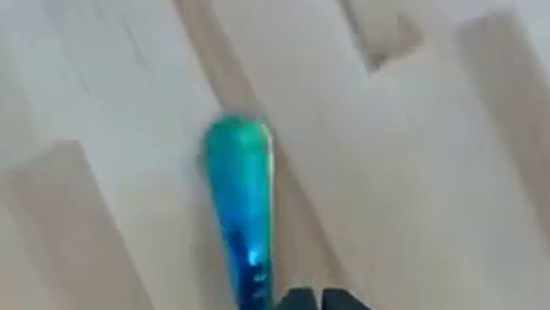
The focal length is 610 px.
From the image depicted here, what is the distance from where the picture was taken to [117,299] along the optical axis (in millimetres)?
180

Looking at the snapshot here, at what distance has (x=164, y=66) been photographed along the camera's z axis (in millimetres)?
184

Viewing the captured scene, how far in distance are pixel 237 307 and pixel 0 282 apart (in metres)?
0.073

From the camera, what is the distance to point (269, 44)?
0.182m

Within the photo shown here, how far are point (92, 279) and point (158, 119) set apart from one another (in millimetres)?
52

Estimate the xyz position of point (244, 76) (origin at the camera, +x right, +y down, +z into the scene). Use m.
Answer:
(-0.009, -0.023, 0.182)

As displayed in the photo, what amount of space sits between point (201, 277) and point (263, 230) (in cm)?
2.4

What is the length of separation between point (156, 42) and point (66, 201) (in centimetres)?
5.5

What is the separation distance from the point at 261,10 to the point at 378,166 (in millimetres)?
56

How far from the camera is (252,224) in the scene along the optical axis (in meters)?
0.174

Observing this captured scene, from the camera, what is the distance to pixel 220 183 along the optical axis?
0.178m

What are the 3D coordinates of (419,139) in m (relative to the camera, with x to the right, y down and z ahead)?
(0.041, -0.004, 0.177)

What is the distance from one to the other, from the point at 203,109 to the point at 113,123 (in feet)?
0.090

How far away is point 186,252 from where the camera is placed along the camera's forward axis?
7.07 inches

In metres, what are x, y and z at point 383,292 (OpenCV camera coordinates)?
(0.031, 0.040, 0.174)

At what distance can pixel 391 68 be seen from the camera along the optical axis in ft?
0.588

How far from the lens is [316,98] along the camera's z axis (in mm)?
180

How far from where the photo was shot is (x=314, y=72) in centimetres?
18.1
